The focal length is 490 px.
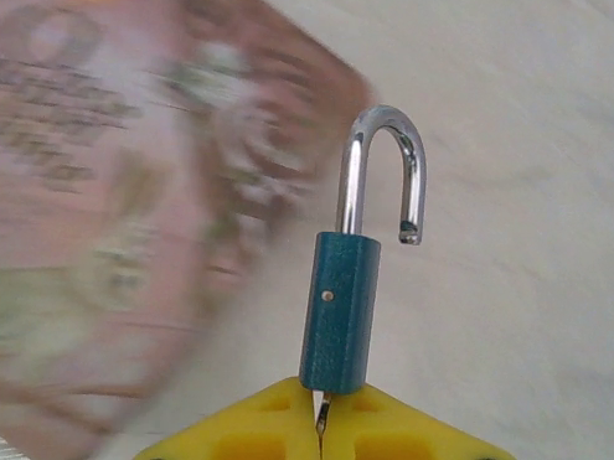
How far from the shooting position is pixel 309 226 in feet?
0.875

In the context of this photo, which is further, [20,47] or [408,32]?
[408,32]

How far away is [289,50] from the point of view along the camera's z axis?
19.3 centimetres

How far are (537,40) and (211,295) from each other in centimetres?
30.2

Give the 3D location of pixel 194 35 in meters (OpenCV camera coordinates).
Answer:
(-0.044, -0.076, 0.188)

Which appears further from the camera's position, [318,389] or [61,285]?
[61,285]

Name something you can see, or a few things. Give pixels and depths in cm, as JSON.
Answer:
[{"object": "padlock", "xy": [340, 310], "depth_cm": 7.7}, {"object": "key", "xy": [321, 412], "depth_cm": 7.8}]

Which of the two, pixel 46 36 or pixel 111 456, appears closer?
pixel 46 36

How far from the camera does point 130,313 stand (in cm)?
15.6

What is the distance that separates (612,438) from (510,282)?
10.0 cm

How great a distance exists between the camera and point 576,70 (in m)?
0.334

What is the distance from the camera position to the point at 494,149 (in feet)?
0.996

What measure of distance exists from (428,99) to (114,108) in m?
0.199

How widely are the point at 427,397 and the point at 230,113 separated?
17.5 centimetres

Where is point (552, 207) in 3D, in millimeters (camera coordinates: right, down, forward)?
(153, -14, 300)

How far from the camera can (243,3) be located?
0.196 meters

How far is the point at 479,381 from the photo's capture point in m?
0.261

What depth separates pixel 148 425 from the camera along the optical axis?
0.740 ft
